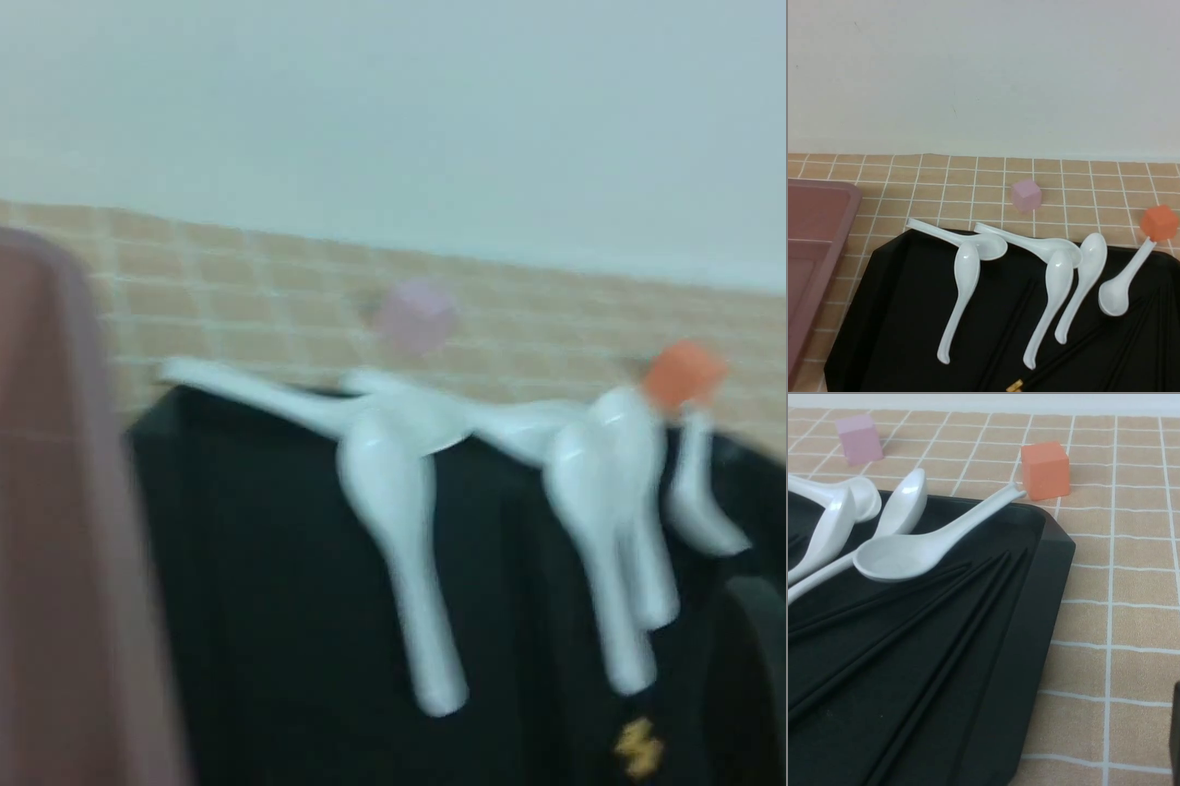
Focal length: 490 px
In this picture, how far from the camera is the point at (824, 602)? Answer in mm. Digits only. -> 354
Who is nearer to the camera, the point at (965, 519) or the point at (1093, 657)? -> point at (1093, 657)
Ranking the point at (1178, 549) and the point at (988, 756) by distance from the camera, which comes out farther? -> point at (1178, 549)
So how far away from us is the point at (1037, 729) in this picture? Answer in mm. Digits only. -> 263
